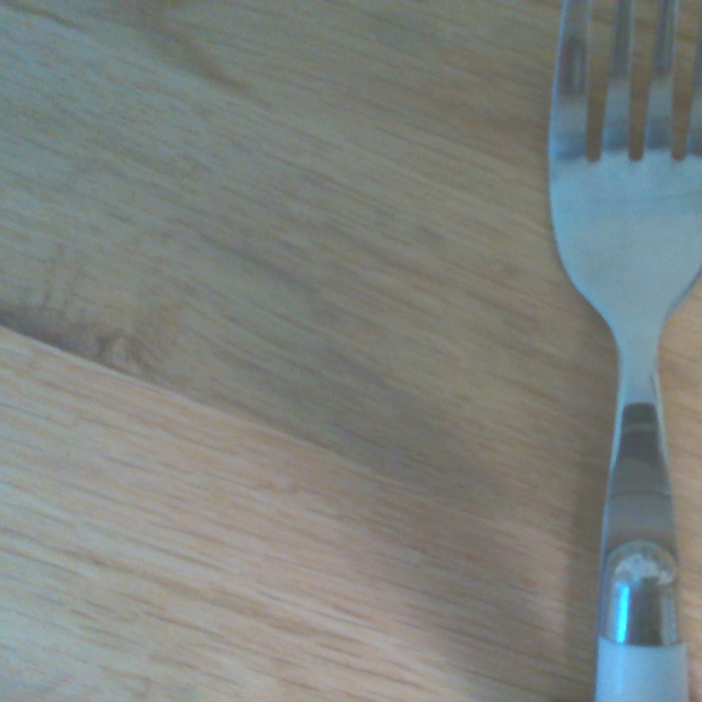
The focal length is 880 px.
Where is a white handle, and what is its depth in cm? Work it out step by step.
Position in the image: (639, 672)
Opposite edges: (597, 669), (688, 669)
Apparent span = 688 - 597 = 91 px
Actual span ~ 1.4 cm
Distance = focal length * actual span / apparent span = 880 * 1.4 / 91 = 13.5 cm
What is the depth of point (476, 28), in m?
0.15
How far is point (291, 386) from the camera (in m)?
0.15
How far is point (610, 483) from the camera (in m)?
0.14
